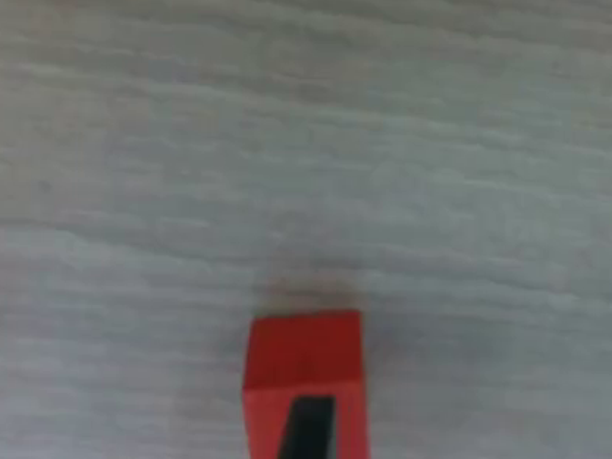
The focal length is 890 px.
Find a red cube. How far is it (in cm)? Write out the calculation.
Pixel: (304, 357)
Edge pixels: (242, 391), (364, 384)
Apparent size = √((364 − 242)² + (391 − 384)²) = 122 px
Real size ≈ 2.5 cm
Depth = focal length × real size ÷ apparent size = 890 × 2.5 ÷ 122 = 18.2 cm
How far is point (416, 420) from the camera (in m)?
0.225
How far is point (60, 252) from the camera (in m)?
0.202
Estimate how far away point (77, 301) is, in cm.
20.6
